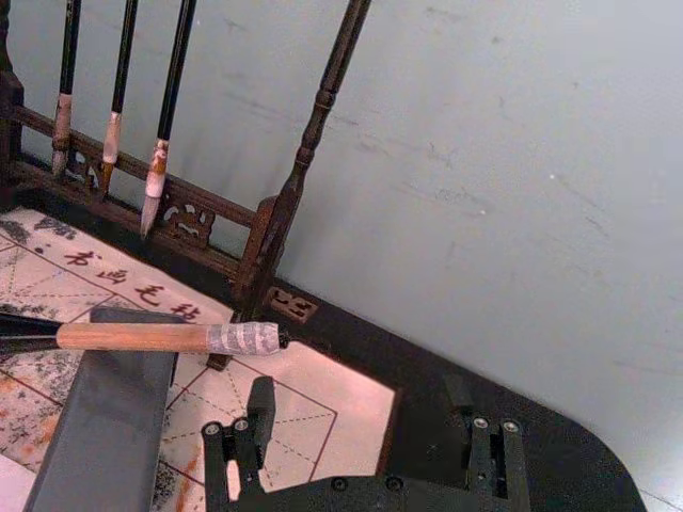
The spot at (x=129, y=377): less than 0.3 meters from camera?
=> yes
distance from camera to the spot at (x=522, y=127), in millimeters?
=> The spot at (x=522, y=127) sits about 345 millimeters away.
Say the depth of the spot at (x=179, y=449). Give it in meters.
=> Roughly 0.244 meters.
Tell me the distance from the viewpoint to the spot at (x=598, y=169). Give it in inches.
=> About 13.4 inches.
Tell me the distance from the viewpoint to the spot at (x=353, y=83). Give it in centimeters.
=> 36.8 centimeters or so.
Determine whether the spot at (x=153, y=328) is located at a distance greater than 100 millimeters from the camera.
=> yes
